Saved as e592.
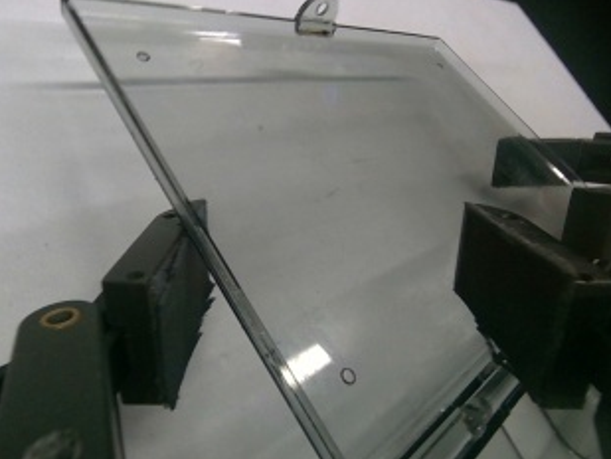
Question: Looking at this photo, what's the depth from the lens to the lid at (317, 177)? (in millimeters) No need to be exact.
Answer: 158 millimeters.

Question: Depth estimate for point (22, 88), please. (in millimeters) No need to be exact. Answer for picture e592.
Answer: 113 millimeters.

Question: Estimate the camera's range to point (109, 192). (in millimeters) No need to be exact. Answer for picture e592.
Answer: 113 millimeters.

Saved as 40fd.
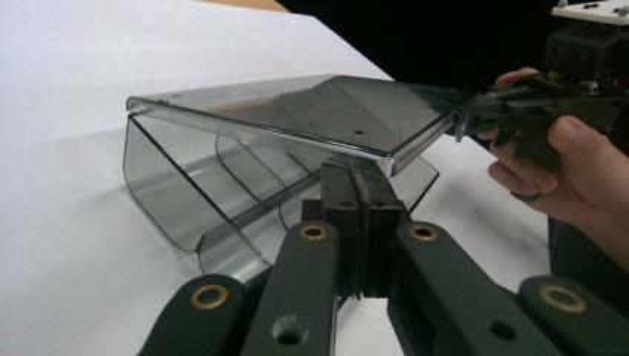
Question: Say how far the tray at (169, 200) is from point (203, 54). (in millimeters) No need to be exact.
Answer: 207 millimeters.

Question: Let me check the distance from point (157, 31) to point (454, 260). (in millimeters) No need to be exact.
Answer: 324 millimeters.

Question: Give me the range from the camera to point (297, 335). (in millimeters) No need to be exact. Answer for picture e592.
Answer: 108 millimeters.

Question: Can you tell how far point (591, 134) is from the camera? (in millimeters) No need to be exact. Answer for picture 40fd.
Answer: 222 millimeters.

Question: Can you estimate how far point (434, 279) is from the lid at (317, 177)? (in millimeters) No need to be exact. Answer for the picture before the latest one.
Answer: 59 millimeters.

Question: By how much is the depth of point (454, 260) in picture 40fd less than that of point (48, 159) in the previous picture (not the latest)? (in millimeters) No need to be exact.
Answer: 45 millimeters.

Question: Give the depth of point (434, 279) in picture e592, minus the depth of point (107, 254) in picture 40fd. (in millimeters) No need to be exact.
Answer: 24 millimeters.

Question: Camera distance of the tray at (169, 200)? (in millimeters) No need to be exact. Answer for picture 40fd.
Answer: 147 millimeters.

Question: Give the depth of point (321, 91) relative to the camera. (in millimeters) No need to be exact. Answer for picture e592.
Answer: 187 millimeters.

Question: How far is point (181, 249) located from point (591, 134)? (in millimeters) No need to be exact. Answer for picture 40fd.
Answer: 274 millimeters.

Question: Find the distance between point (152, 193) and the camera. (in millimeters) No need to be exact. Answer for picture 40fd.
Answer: 154 millimeters.

